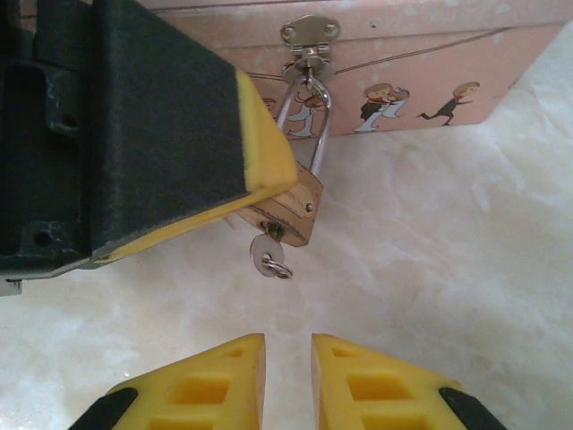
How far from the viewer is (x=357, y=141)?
20.4cm

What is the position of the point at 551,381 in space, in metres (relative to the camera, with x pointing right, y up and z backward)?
(0.119, -0.075, -0.157)

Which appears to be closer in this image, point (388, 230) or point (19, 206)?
point (19, 206)

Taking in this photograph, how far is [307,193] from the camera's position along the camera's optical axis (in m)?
0.129

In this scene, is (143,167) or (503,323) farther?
(503,323)

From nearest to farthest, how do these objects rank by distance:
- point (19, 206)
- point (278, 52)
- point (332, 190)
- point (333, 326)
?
point (19, 206)
point (278, 52)
point (333, 326)
point (332, 190)

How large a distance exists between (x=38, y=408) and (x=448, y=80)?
236mm

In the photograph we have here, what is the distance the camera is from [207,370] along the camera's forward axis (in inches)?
2.78

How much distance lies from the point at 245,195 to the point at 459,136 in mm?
171

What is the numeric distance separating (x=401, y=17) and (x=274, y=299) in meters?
0.129

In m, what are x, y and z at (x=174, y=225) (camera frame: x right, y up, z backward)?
(-0.024, -0.002, -0.075)

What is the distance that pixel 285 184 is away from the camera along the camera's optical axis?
3.99 inches

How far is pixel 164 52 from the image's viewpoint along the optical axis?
0.079 m

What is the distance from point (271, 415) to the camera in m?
0.149

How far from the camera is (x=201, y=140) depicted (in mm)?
80

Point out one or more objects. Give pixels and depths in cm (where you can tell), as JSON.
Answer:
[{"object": "brass padlock", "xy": [291, 204], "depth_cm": 12.2}, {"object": "pink tin", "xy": [430, 55], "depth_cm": 15.0}, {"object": "small silver key", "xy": [268, 256]}]

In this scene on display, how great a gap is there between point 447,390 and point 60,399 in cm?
16.0

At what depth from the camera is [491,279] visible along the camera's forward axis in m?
0.174
